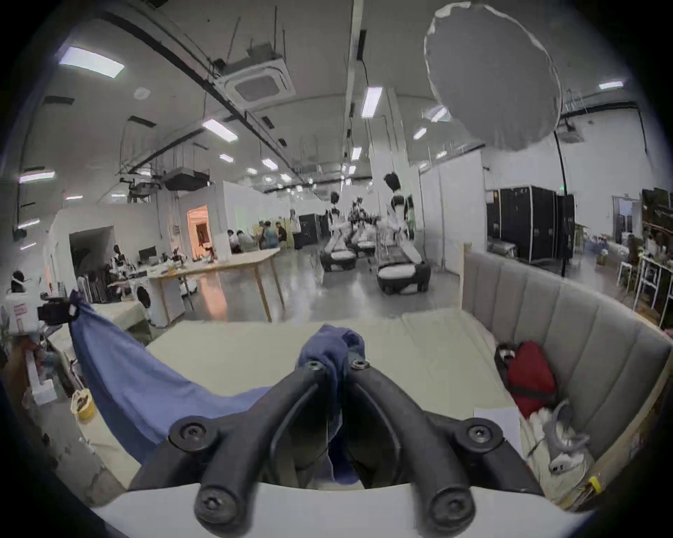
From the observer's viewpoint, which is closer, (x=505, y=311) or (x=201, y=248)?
(x=505, y=311)

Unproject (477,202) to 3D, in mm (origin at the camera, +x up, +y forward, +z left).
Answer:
(862, 2054, -1823)

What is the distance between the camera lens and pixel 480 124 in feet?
2.38

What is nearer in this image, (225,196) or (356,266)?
(356,266)

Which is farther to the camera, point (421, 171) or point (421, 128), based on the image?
point (421, 128)

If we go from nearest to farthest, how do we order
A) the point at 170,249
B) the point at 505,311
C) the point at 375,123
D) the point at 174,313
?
the point at 505,311 < the point at 174,313 < the point at 375,123 < the point at 170,249

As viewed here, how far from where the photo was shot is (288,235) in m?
7.52

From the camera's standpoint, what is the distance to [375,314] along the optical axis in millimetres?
2127

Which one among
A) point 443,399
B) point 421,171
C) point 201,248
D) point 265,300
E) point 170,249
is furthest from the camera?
point 201,248

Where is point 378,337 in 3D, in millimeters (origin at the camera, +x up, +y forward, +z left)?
(-335, 916, -202)

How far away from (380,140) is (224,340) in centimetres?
631.2

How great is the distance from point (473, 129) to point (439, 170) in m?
2.31

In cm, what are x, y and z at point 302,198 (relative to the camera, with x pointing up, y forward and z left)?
(293.8, 790.9, 142.5)

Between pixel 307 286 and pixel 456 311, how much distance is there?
2.71 metres

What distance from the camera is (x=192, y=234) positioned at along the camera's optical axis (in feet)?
21.36

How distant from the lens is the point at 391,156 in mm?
5204

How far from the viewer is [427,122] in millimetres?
5705

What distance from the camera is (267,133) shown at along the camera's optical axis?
658.6 cm

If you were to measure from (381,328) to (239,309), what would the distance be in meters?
2.42

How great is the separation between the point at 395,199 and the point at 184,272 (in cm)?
263.3

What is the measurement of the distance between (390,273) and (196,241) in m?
7.71

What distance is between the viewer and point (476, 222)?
2.16m

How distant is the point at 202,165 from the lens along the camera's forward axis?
20.746ft
